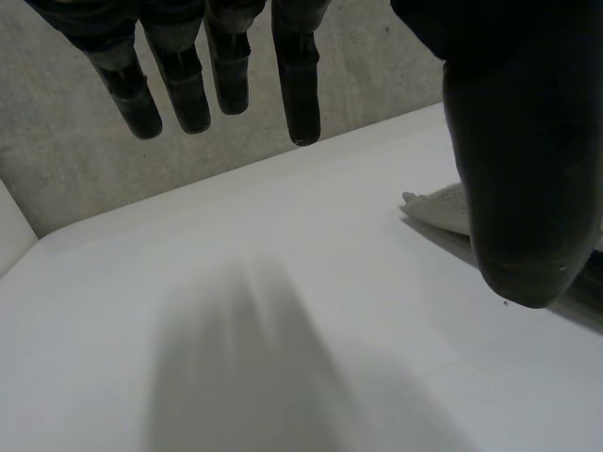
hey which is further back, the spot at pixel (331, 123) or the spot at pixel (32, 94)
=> Of the spot at pixel (331, 123) and the spot at pixel (32, 94), the one farther from the camera is the spot at pixel (331, 123).
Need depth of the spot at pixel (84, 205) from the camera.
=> The camera is separated from the spot at pixel (84, 205) by 599 mm.
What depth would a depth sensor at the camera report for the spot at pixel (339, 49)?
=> The estimated depth of the spot at pixel (339, 49) from the camera is 636 mm.
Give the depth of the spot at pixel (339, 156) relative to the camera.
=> Measured from the camera, the spot at pixel (339, 156) is 555 mm away.
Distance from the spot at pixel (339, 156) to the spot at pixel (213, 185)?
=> Measured in 3D, the distance from the spot at pixel (213, 185) to the spot at pixel (339, 156) is 202 mm.
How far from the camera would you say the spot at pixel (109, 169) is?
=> The estimated depth of the spot at pixel (109, 169) from the camera is 593 mm.
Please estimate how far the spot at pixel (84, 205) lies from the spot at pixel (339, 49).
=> Taking depth into account, the spot at pixel (84, 205) and the spot at pixel (339, 49) are 502 mm apart.
